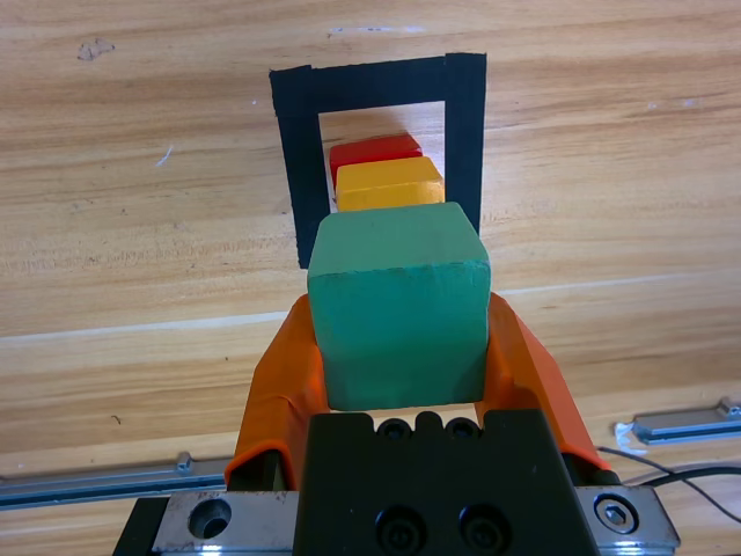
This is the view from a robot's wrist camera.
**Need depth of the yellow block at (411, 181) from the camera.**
15.9 cm

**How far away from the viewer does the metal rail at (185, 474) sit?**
31.3 cm

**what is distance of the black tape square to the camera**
21.7 cm

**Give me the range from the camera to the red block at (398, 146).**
22.1 cm

